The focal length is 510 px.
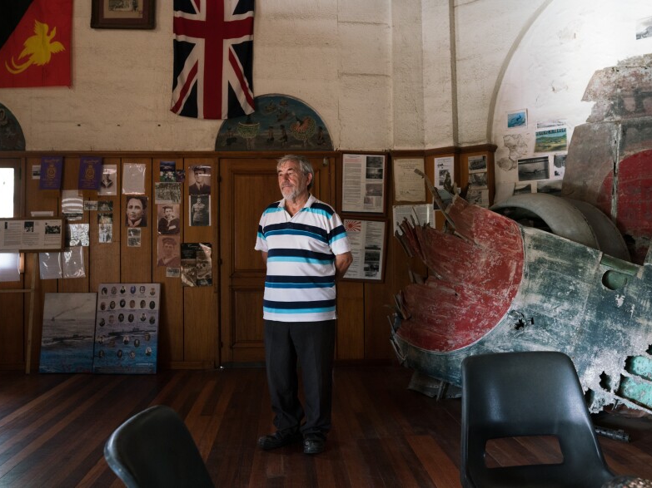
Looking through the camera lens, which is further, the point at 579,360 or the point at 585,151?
the point at 585,151

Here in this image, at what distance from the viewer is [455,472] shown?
2.70 metres

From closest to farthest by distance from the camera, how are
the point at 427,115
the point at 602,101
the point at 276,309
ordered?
the point at 276,309, the point at 602,101, the point at 427,115

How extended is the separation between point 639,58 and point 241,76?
3694 mm

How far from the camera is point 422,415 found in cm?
369

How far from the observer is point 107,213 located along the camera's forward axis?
17.4 feet

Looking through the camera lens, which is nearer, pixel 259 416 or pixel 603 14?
pixel 259 416

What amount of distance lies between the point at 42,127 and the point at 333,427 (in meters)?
4.23

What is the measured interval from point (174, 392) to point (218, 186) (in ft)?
6.81

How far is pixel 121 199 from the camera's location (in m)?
5.30

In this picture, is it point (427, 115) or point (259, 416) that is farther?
point (427, 115)

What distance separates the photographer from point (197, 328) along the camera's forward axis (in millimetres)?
5265

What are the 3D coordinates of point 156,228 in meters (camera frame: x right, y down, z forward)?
(-1.72, -0.16, 5.29)

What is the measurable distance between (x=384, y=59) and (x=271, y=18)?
1.26 meters

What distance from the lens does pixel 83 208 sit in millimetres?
5292

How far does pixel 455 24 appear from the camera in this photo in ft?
17.0

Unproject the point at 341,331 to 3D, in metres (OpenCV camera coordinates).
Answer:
(0.16, 0.90, 5.28)

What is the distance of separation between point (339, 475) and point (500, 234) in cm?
194

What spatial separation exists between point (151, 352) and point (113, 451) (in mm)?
4265

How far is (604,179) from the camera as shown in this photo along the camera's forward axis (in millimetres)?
4297

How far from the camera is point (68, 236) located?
529 cm

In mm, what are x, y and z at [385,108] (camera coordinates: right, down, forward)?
(626, -1434, 5409)

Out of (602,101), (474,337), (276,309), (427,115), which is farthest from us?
(427,115)
